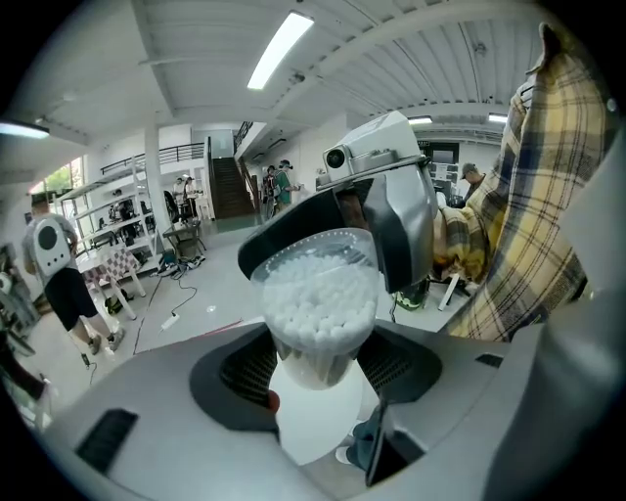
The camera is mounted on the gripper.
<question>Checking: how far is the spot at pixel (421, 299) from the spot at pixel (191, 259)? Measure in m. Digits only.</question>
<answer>3.4</answer>
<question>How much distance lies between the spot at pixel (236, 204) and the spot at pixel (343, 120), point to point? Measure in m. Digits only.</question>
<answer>4.6</answer>
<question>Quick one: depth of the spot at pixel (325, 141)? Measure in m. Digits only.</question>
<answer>3.2</answer>
